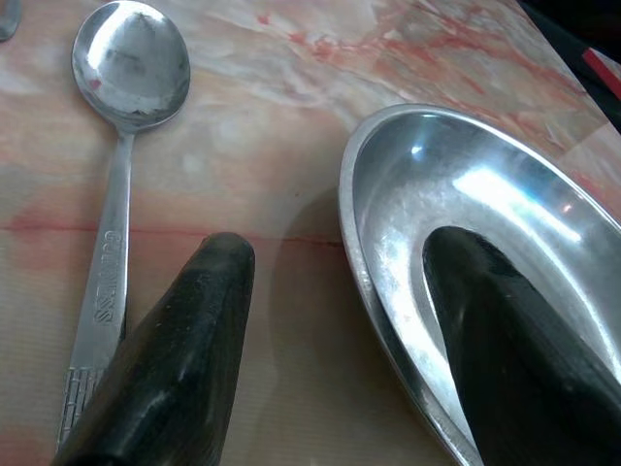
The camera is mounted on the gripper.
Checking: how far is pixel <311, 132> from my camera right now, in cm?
Looks like 18.6 cm.
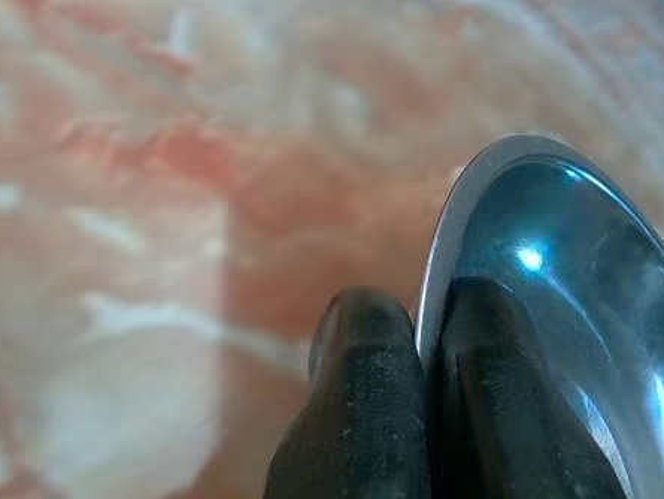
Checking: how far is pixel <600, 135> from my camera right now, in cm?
Looks like 38.4 cm.
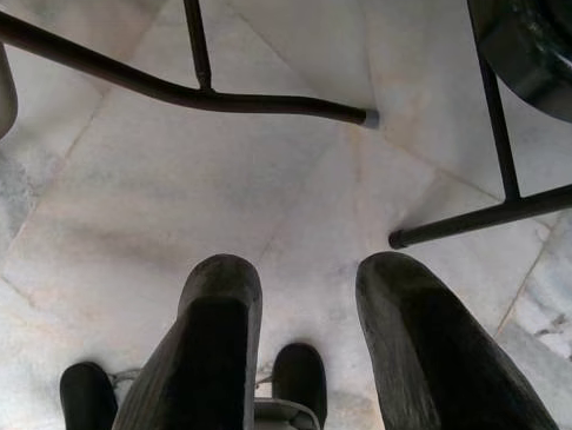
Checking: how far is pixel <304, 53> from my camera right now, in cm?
Looks like 68.7 cm.
